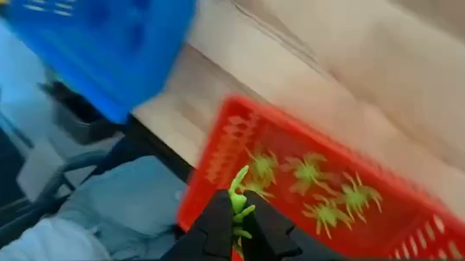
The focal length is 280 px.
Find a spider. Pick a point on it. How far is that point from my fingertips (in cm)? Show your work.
Where the fingertips would meet: at (239, 201), depth ≈ 10.9 cm
Spider: at (357, 193), depth ≈ 19.4 cm
Forward = object depth - fingertip depth = 19.4 - 10.9 = 8.5 cm
Right of the fingertips ≈ 9.1 cm
Down from the fingertips ≈ 0.9 cm
Distance = √(forward² + right² + down²) = √(8.5² + 9.1² + 0.9²) = 12.5 cm
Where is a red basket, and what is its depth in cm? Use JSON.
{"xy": [415, 231], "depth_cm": 18.0}
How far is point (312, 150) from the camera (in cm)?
20.2
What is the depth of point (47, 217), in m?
0.711
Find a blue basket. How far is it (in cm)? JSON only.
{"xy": [109, 47], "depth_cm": 27.1}
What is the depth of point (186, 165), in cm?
27.2
